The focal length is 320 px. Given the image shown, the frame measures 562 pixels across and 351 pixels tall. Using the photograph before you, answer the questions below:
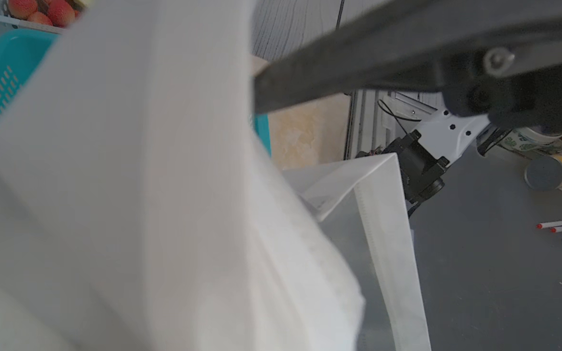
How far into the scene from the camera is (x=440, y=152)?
468 mm

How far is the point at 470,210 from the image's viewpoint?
2.184 ft

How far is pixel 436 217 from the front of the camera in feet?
2.04

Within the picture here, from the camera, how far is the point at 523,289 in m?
0.61

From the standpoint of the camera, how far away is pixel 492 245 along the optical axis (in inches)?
25.05

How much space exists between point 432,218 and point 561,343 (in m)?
0.26

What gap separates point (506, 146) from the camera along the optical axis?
813mm

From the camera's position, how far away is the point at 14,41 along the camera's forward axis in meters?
0.37

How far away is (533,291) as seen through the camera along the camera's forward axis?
61.4cm

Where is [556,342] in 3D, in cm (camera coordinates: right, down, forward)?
(43.2, 25.4, 57.1)

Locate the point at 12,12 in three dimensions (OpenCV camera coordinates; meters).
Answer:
(-0.402, -0.230, 0.451)

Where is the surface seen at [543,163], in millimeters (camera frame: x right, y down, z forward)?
(527, -15, 778)

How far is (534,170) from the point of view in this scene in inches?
30.85
